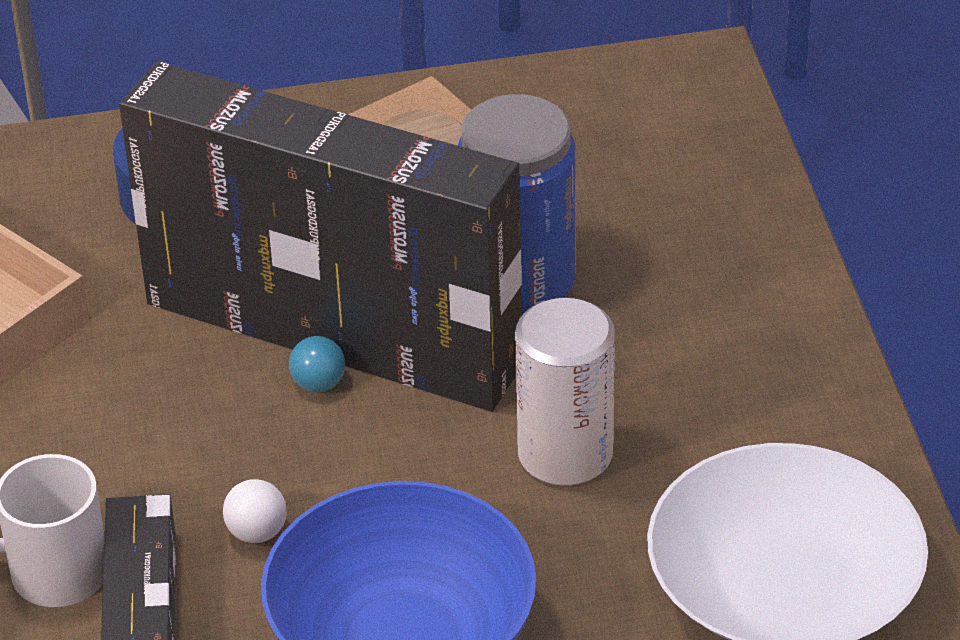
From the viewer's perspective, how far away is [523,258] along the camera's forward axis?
2.033m

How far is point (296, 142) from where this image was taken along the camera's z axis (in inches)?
75.92

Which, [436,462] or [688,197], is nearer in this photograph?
[436,462]

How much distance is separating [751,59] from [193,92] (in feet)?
1.739

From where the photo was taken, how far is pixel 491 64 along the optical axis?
2295 millimetres

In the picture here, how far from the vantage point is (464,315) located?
1951 mm

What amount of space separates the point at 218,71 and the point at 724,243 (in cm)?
162.8

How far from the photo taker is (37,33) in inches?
146.38

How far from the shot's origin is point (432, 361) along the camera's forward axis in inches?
78.61

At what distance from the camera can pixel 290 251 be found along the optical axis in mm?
1987

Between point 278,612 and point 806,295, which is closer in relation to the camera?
point 278,612

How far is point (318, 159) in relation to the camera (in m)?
1.915

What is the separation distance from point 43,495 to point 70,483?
0.023 meters

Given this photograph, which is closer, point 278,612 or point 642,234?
point 278,612

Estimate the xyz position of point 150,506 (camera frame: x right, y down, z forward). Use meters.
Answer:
(-0.220, 0.124, 1.893)

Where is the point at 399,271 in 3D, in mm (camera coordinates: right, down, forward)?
(-55, -33, 1951)

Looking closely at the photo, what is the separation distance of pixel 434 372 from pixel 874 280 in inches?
55.97
